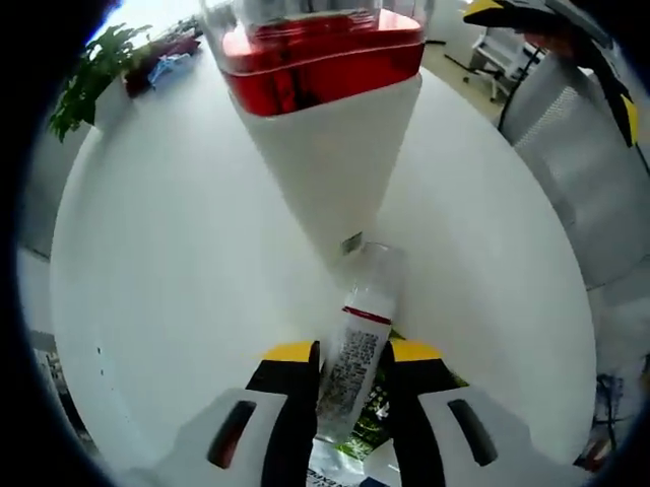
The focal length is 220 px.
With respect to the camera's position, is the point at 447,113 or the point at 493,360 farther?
the point at 447,113

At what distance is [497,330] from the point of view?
0.431ft

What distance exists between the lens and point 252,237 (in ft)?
0.48

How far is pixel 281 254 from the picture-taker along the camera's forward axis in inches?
5.70

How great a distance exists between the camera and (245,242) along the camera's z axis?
146mm

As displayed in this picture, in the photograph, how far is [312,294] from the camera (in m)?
0.14

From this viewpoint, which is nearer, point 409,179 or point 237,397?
point 237,397

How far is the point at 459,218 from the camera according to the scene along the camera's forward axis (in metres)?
0.15

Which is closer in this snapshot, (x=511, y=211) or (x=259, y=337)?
(x=259, y=337)

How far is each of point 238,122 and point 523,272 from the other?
32.1cm

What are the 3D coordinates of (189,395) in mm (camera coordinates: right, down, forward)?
(-133, 123, 112)

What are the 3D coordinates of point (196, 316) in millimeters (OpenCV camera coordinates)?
(-116, 51, 131)

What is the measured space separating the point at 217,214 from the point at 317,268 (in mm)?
96

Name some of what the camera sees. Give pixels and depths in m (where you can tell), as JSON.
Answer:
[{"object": "upright pump bottle", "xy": [325, 152]}, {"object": "fallen tube", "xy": [353, 360], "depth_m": 0.100}]

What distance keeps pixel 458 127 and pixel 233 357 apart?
0.30 m

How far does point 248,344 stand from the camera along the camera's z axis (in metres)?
0.13

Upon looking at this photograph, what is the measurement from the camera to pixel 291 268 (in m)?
0.14

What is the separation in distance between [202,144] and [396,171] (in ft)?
0.67
